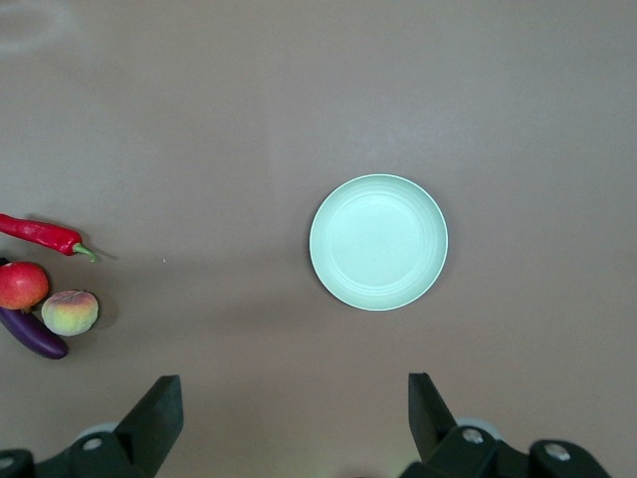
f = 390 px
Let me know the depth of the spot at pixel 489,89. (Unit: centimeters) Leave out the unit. 60.6
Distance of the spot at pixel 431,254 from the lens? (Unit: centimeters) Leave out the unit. 63.1
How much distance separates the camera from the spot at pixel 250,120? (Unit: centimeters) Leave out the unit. 62.7
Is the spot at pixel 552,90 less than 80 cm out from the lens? yes
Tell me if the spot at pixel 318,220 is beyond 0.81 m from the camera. no
